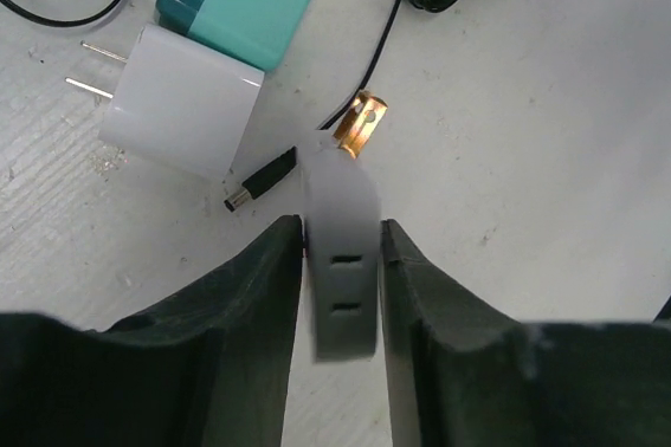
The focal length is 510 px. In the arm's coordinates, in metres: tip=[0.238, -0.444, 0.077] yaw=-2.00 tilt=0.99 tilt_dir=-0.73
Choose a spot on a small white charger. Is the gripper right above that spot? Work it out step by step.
Small white charger: pixel (184, 97)
Spot straight below the gripper: (339, 227)
Error right in the picture ≈ -0.041 m
Error up in the picture ≈ 0.041 m
Picture right, in the arm's axes = (cos(yaw), sin(yaw)) = (cos(-2.00), sin(-2.00)) = (-0.416, -0.909)
Picture up, in the arm's axes = (-sin(yaw), cos(yaw)) = (0.909, -0.416)
Move = error right × picture right + error up × picture up = -0.041 × (-0.416, -0.909) + 0.041 × (0.909, -0.416) = (0.054, 0.020) m
Goal = tip + move = (0.238, -0.444) + (0.054, 0.020) = (0.292, -0.424) m
Distance to move = √(0.054² + 0.020²) = 0.058 m
Lined up (within 0.02 m)? 0.058 ≥ 0.02, so no
